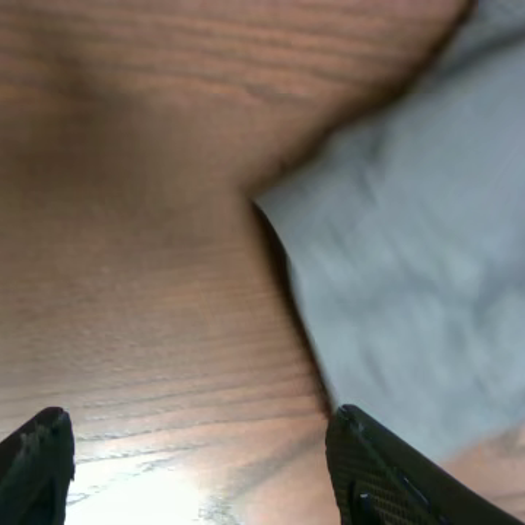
Determine the left-right offset of the grey cloth at (468,218) from the fingertips. Use meters. Roughly is fine. Answer in a sentence.
The left/right gap between the gripper fingers and the grey cloth at (468,218) measures 0.16 metres to the right.
The grey cloth at (468,218): still ahead of the fingertips after they advance 0.099 metres in the direction they face? Return a boolean.
true
